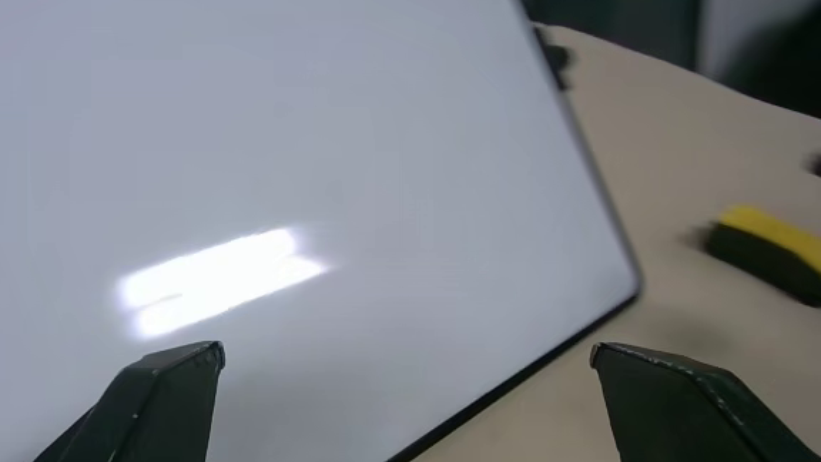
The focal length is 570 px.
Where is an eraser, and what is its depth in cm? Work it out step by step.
Position in the image: (766, 248)
Endpoints: (757, 275), (783, 223)
Apparent size = √((783 − 757)² + (275 − 223)²) = 58 px
Physical size ≈ 3.3 cm
Depth = focal length × physical size / apparent size = 570 × 3.3 / 58 = 32.4 cm
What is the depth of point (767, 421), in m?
0.068
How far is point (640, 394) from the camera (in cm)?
8.8
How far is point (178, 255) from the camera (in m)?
0.168
